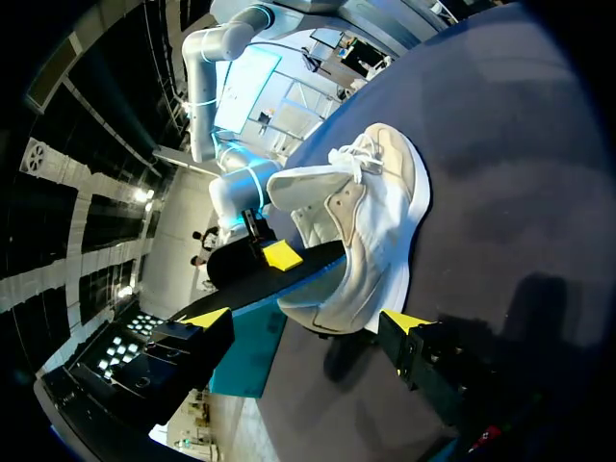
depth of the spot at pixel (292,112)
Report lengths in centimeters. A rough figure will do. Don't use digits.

three hundred thirty-nine centimetres

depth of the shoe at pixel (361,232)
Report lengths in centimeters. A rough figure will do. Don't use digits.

seventeen centimetres

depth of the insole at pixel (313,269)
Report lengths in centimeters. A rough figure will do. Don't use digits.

seventeen centimetres

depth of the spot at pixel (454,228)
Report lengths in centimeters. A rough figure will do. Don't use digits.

sixteen centimetres

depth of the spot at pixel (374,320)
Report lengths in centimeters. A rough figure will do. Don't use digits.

eighteen centimetres

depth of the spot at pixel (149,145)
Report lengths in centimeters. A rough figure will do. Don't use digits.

four hundred sixty centimetres

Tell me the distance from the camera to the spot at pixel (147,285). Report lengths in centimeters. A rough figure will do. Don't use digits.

five hundred ninety-one centimetres

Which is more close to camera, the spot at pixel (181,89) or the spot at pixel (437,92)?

the spot at pixel (437,92)

